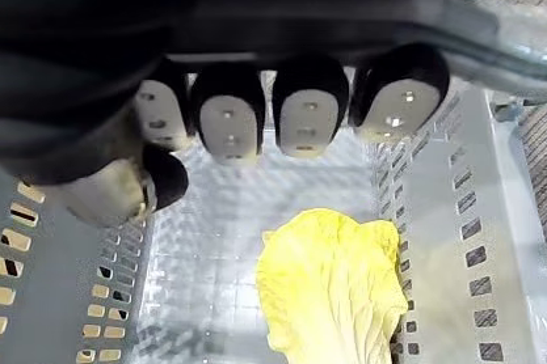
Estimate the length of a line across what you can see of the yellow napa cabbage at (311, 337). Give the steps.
True span ≈ 7.7 cm
Endpoints: (268, 337), (391, 337)
Span in the image = 391 − 268 = 123 px
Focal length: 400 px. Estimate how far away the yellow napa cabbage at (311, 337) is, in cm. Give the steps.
Depth = focal length × true span / span in the image = 400 × 7.7 / 123 = 25.0 cm
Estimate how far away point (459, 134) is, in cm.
19.0
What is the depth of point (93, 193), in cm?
8.3
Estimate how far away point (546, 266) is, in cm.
13.4
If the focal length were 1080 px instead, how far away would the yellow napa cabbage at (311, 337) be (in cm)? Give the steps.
Depth = focal length × true span / span in the image = 1080 × 7.7 / 123 = 67.6 cm
